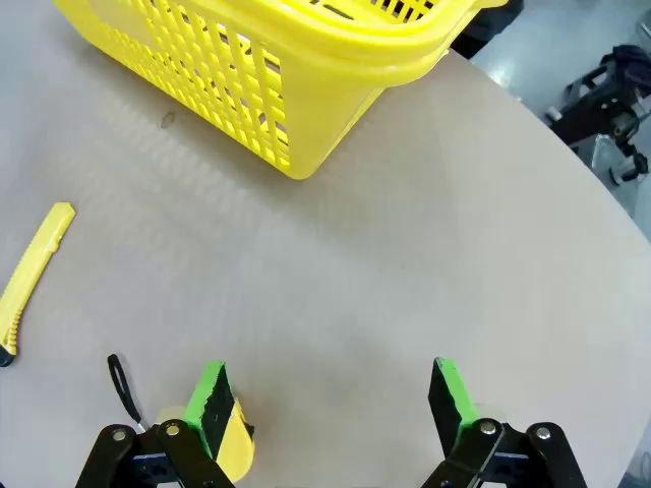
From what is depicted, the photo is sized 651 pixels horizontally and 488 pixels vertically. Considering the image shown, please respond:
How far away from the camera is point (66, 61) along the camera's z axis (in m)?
0.26

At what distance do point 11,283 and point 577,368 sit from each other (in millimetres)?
486

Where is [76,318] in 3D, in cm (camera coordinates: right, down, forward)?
(-18.3, 5.0, 22.5)

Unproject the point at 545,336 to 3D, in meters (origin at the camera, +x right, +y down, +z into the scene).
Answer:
(0.190, 0.073, 0.273)

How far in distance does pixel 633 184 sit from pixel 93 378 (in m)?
1.52

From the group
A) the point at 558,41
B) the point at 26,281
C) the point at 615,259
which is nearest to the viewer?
the point at 26,281

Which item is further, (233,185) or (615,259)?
(615,259)

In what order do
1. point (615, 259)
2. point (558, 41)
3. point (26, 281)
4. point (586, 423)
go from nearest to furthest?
point (26, 281) → point (586, 423) → point (615, 259) → point (558, 41)

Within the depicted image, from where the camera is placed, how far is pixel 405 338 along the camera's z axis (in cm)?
25.6

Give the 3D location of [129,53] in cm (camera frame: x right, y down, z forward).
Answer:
(-14.2, -14.4, 21.3)

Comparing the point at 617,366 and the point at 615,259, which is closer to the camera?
the point at 617,366

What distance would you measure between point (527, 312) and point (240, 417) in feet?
0.78

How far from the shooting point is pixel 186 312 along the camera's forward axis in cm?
23.9

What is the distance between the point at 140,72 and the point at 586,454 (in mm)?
531

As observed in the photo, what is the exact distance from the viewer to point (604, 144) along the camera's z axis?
38.32 inches

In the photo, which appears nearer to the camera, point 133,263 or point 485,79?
point 133,263

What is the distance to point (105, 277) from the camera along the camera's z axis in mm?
235

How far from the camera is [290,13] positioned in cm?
7.5

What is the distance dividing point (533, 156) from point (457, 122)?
3.38 inches

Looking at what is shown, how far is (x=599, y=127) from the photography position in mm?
1244

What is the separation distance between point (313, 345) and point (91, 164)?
22.5 centimetres

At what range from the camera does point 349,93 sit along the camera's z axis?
0.414 ft

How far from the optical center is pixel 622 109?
1.12 m
